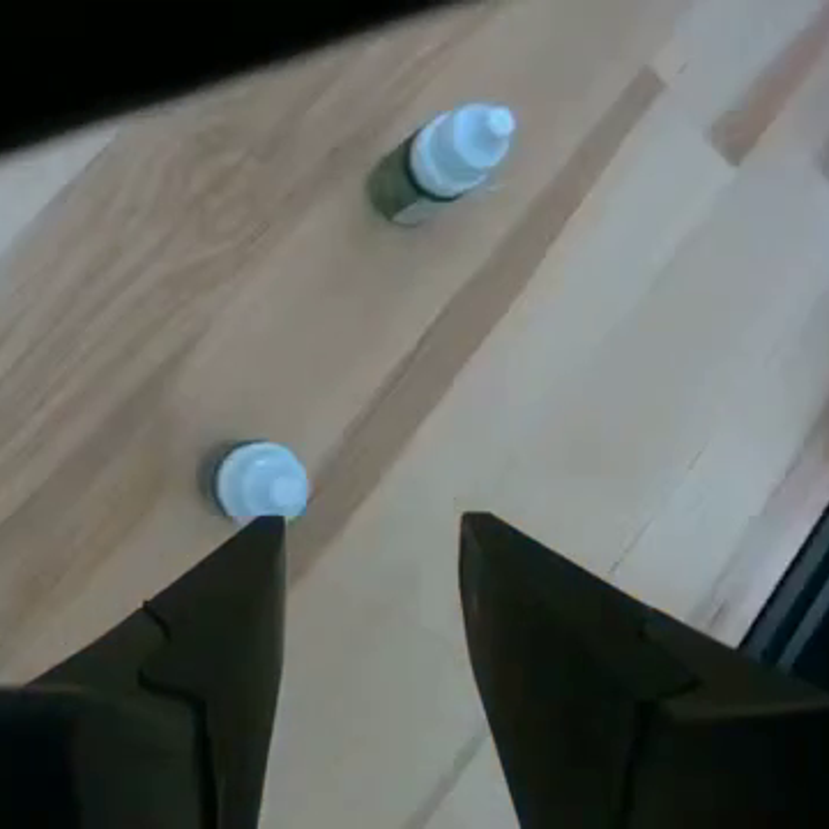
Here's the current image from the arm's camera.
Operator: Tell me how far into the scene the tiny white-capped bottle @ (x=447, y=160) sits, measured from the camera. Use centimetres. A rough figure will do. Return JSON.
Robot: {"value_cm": 16}
